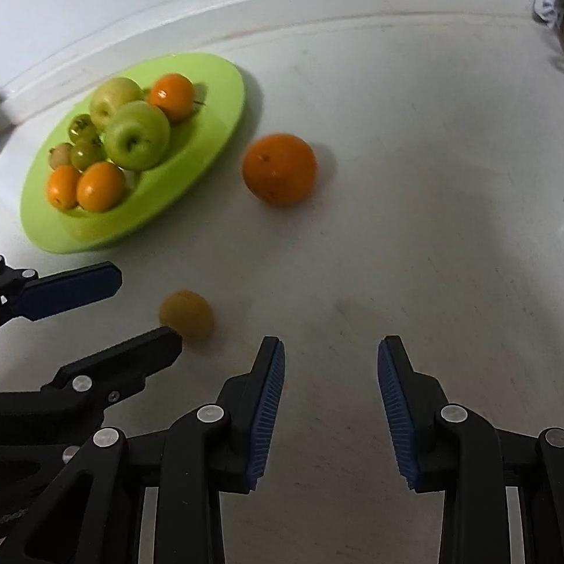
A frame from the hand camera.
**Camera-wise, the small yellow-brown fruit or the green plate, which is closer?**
The small yellow-brown fruit.

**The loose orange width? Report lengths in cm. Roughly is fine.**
About 4 cm.

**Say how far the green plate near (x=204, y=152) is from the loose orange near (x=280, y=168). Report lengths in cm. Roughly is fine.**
About 7 cm.

